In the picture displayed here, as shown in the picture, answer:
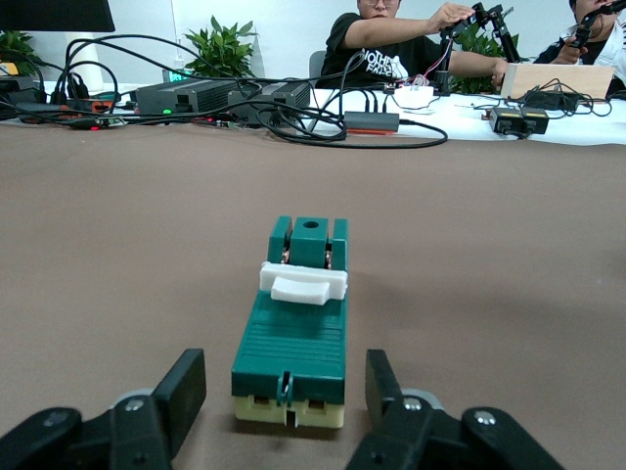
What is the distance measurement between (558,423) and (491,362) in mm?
36

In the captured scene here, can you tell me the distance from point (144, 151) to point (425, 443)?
1.686ft

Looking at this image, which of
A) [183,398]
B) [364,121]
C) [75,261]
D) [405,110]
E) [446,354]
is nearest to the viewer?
[183,398]

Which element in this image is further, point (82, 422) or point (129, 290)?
point (129, 290)

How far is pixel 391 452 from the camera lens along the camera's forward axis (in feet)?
0.280

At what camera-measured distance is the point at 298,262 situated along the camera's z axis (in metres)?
0.196

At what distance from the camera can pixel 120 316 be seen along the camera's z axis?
0.691 feet

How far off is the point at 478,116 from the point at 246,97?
0.526m

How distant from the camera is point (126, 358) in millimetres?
184

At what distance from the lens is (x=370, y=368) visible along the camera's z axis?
0.144 m

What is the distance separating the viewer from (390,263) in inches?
10.44

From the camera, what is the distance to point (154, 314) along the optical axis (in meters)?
0.213

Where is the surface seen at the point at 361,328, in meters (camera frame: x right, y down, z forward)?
(0.025, 0.048, 0.206)

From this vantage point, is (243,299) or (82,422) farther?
(243,299)

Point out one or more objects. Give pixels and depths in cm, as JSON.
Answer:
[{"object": "load switch", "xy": [293, 328], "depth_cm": 16.1}]

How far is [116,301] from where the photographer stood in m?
0.223

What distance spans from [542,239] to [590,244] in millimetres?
35

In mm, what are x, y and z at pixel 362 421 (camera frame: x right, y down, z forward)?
(19, 75, 155)
